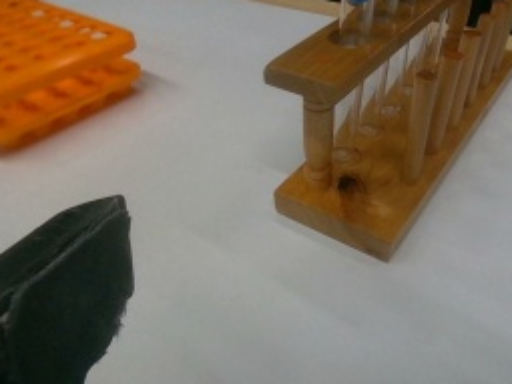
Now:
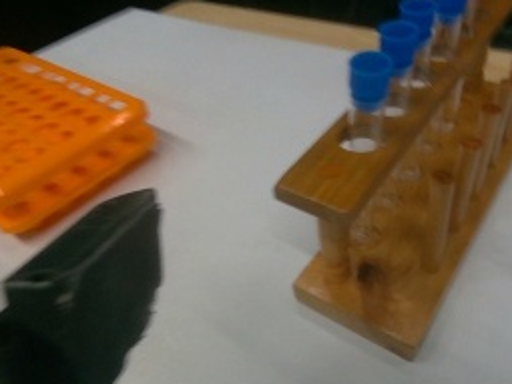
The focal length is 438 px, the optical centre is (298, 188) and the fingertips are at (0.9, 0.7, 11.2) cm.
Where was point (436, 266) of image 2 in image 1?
[414, 180]
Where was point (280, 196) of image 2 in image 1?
[270, 79]
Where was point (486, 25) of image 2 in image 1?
out of view
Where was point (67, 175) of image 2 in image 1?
[47, 96]
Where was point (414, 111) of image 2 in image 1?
[401, 22]
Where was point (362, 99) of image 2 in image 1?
out of view
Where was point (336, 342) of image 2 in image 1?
[314, 246]
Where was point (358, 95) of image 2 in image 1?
out of view
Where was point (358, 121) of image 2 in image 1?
[348, 23]
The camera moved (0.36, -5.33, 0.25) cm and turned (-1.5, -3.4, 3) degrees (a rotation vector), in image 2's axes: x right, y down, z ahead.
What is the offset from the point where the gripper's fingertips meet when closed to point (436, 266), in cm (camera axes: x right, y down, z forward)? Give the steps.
Match in image 1: (414, 180)
Lens distortion: small
Without the rotation = (414, 180) rotated by (1.5, 3.4, -3) degrees = (442, 161)
Parallax in y = 161 - 266 = -105 px
Pixels from centre = 161 - 188 = -27 px
Depth = (focal length * move down - pixels from centre * move ahead) / parallax = (438 * (-5.33) - (-27) * 0.25) / (-105) = (-2334.54 - (-6.75)) / (-105) = -2327.79 / (-105) = 22.2 cm
Right of the camera = (x - centre x) * depth / focal length = (436 - 298) * 22.2 / 438 = 7.0 cm
Down from the camera = (y - centre y) * depth / focal length = (266 - 188) * 22.2 / 438 = 4.0 cm
Offset = (right, down, depth) - fingertips = (7.0, 4.0, 22.2) - (0.9, 0.7, 11.2) = (6.1, 3.3, 11.0) cm
Between the fingers? no
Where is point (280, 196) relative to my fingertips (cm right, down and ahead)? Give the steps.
Match in image 1: (270, 79)
Lens distortion: small
Without the rotation = (270, 79) rotated by (1.5, 3.4, -3) degrees = (290, 68)
Parallax in y = 68 - 196 = -128 px
Pixels from centre = 68 - 188 = -120 px
Depth = (focal length * move down - pixels from centre * move ahead) / parallax = (438 * (-5.33) - (-120) * 0.25) / (-128) = (-2334.54 - (-30)) / (-128) = -2304.54 / (-128) = 18.0 cm
Right of the camera = (x - centre x) * depth / focal length = (280 - 298) * 18.0 / 438 = -0.7 cm
Down from the camera = (y - centre y) * depth / focal length = (196 - 188) * 18.0 / 438 = 0.3 cm
Offset = (right, down, depth) - fingertips = (-0.7, 0.3, 18.0) - (0.9, 0.7, 11.2) = (-1.6, -0.4, 6.8) cm
Between the fingers? no
